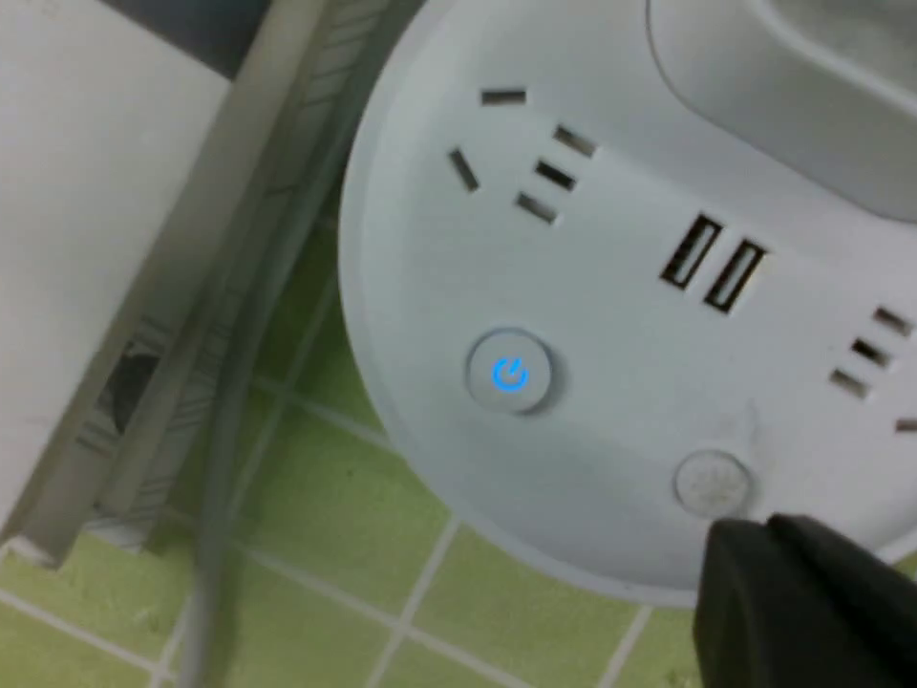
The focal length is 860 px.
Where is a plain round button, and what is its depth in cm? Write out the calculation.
Pixel: (711, 481)
Edges: (672, 485), (751, 485)
Apparent size = 751 - 672 = 79 px
Actual size: about 1.4 cm
Depth = focal length * actual size / apparent size = 860 * 1.4 / 79 = 15.2 cm
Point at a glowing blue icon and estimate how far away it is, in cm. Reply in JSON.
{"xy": [510, 373], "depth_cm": 15.5}
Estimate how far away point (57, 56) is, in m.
0.145
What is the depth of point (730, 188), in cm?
14.7
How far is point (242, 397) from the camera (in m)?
0.192
